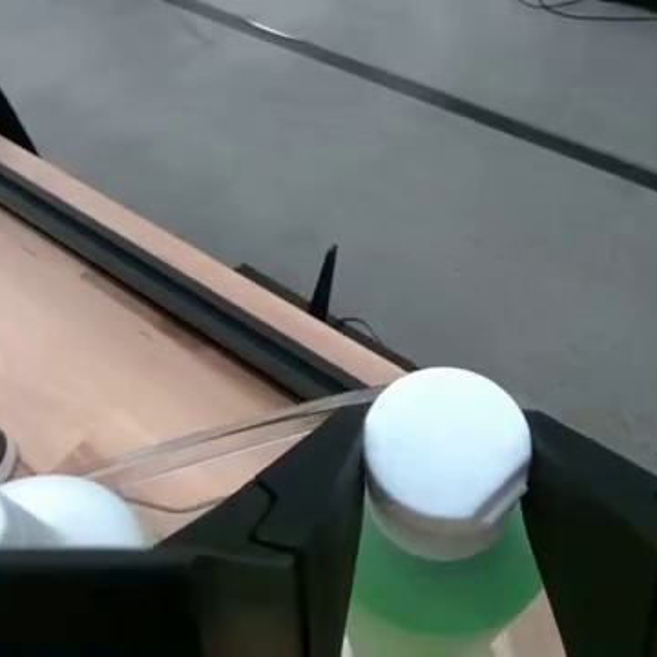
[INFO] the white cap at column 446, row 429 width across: 2.5 cm.
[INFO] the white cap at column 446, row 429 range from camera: 9.5 cm.
